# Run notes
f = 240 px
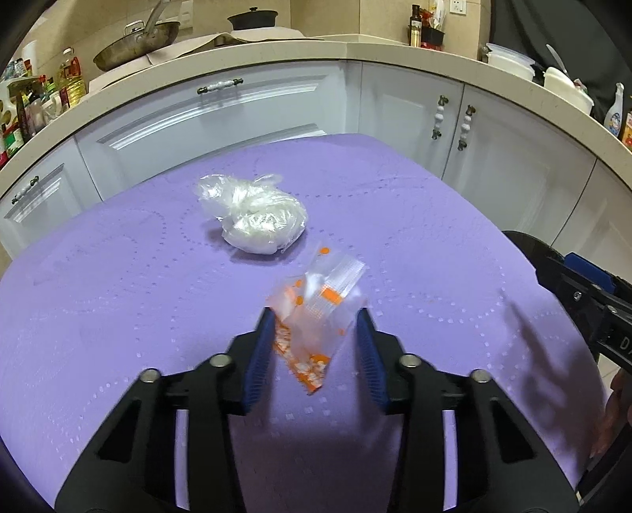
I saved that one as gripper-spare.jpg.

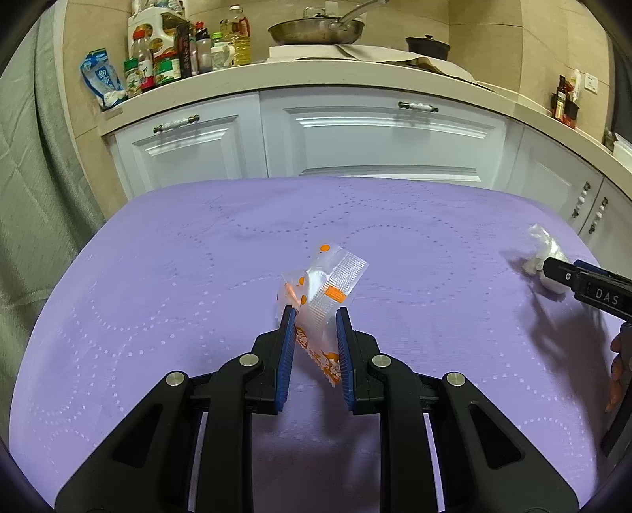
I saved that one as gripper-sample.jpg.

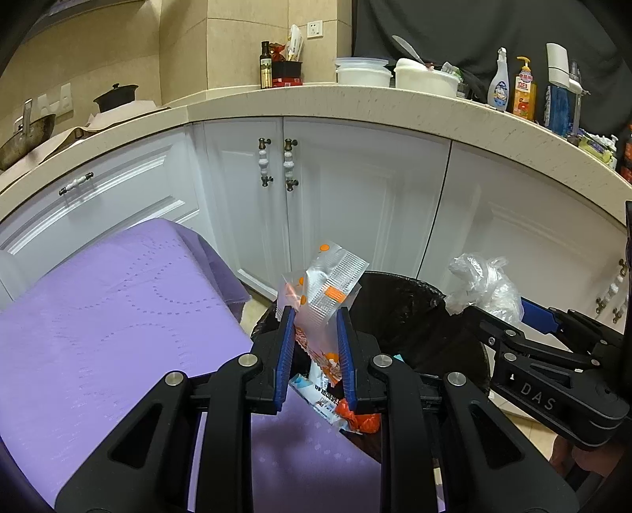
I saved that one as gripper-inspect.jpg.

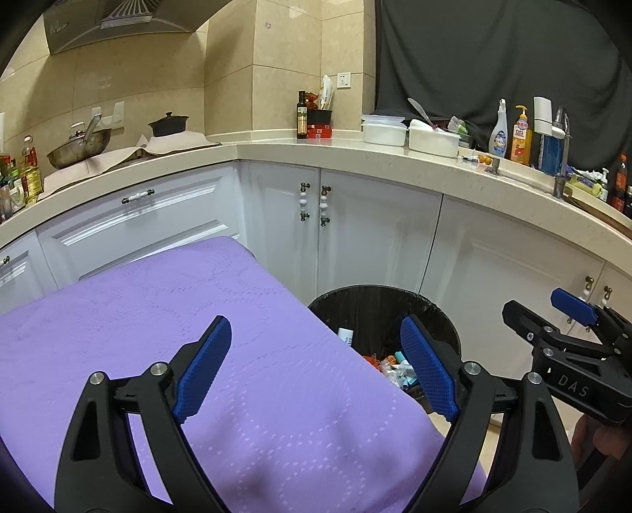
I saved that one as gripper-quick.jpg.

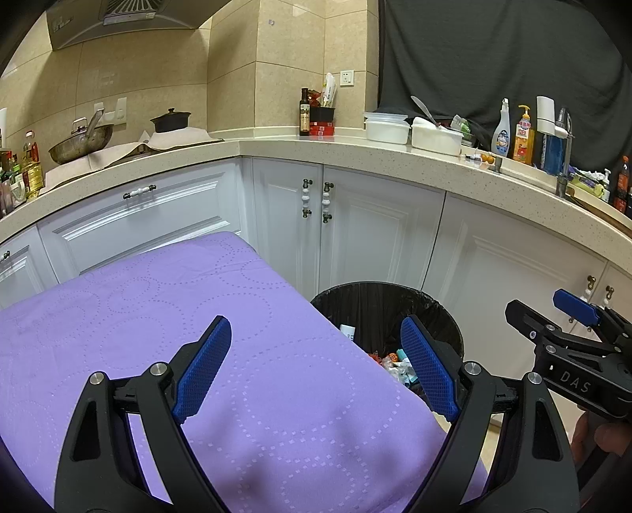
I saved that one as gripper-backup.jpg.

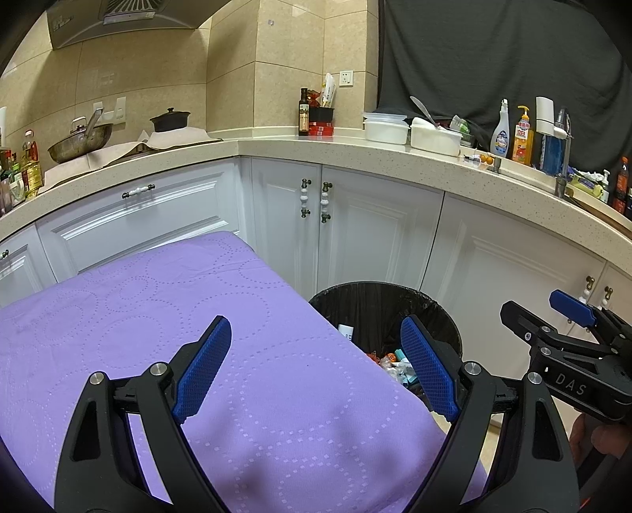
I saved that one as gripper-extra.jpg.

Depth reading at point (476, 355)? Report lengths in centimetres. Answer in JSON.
{"result_cm": 50.9}

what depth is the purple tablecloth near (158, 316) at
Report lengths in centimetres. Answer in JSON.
{"result_cm": 26.4}

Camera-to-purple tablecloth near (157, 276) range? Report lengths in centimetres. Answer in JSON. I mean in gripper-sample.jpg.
{"result_cm": 19.1}

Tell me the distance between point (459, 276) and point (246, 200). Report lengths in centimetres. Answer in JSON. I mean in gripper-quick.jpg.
{"result_cm": 80.4}

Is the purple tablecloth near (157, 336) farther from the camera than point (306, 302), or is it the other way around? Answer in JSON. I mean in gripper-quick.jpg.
{"result": "point (306, 302)"}

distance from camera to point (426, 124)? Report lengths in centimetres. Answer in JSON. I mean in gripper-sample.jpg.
{"result_cm": 55.1}

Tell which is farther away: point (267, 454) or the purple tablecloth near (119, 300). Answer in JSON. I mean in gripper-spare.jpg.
{"result": "purple tablecloth near (119, 300)"}

